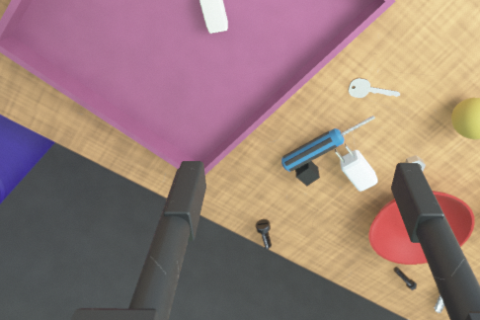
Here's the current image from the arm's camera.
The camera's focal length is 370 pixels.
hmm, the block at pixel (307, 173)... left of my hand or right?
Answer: right
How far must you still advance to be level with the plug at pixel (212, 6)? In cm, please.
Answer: 20.7 cm
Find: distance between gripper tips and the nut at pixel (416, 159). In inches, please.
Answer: 12.1 in
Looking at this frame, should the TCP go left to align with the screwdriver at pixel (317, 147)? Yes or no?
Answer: no
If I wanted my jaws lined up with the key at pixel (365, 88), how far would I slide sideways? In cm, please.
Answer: right: 8.2 cm
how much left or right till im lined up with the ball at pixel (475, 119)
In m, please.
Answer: right: 0.182 m
